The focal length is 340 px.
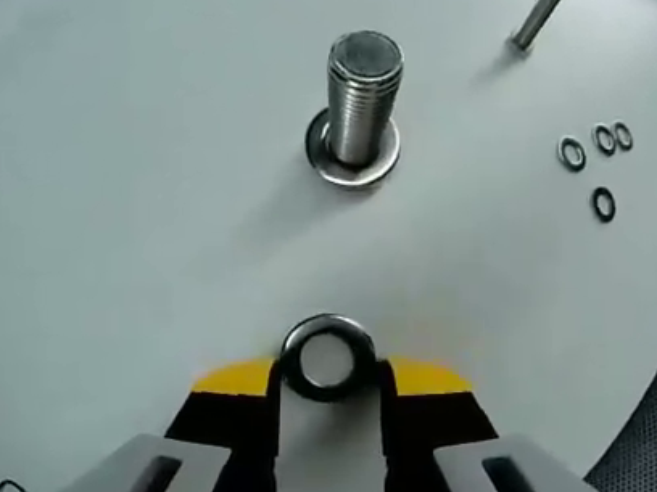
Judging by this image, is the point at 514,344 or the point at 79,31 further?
the point at 79,31

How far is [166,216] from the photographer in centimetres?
13.7

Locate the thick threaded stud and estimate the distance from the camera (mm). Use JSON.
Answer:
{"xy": [363, 103], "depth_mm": 85}

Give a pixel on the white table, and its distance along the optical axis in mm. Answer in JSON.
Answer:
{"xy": [111, 176], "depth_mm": 140}

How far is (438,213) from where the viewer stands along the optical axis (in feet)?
0.45

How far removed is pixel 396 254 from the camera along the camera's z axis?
134 millimetres

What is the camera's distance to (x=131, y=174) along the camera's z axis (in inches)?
5.50

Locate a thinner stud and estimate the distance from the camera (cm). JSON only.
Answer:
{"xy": [540, 10], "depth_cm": 11.3}

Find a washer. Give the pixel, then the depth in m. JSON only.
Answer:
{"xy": [326, 357], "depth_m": 0.129}

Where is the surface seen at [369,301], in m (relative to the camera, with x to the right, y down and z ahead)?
(0.016, 0.022, 0.132)

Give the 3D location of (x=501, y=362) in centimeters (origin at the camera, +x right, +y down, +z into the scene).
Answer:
(7.4, 5.2, 12.8)

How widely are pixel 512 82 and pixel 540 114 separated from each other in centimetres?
2.2

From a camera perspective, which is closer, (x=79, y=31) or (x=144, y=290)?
(x=144, y=290)

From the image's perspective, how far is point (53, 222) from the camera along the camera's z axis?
0.449 feet

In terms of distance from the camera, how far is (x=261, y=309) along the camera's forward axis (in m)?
0.13

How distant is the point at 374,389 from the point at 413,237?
64 millimetres

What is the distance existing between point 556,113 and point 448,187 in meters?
0.08

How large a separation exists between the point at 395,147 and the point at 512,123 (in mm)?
68

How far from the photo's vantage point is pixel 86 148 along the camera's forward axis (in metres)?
0.14

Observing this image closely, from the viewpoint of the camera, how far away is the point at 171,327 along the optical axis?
131 millimetres
